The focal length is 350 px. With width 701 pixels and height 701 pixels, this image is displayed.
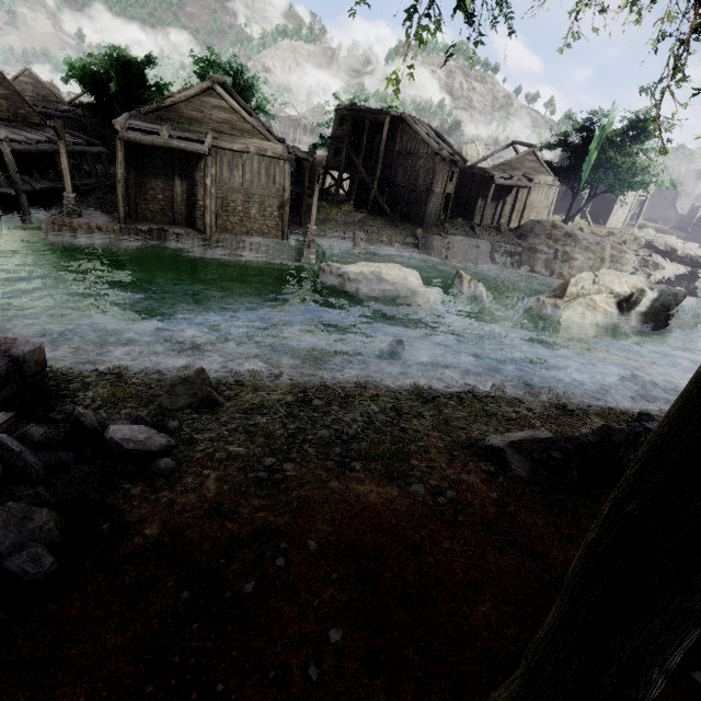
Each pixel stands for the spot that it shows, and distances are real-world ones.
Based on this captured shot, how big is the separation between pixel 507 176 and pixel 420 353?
33.2 meters

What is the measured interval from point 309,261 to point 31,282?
14536mm

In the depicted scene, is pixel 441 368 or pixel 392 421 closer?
pixel 392 421

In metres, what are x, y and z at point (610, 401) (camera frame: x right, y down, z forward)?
(7.47, 1.46, 10.06)

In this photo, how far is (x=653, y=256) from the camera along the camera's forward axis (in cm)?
3697

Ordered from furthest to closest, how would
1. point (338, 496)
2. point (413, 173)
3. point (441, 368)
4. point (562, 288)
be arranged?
point (413, 173) > point (562, 288) > point (441, 368) > point (338, 496)

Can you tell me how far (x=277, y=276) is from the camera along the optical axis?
20766 millimetres

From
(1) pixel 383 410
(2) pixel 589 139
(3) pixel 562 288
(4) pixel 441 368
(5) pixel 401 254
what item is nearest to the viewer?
(1) pixel 383 410

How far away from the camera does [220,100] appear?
69.1 feet

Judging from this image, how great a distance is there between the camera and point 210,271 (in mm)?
19922

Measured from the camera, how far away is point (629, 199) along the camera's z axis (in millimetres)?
47500

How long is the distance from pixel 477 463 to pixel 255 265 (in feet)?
64.1

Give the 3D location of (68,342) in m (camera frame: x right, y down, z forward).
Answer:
(-8.06, -0.23, 10.02)

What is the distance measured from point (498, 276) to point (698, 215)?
54.1 metres

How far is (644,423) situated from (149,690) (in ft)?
24.4

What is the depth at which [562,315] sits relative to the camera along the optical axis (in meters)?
17.7

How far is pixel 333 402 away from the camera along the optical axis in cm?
770

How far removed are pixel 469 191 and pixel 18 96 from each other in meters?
40.1

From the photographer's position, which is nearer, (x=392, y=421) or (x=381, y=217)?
(x=392, y=421)

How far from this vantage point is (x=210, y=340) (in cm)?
1158

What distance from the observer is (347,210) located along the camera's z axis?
34.7 metres

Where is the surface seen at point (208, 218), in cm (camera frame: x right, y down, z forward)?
(-887, -825, 2192)

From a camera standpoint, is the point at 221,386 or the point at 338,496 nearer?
the point at 338,496
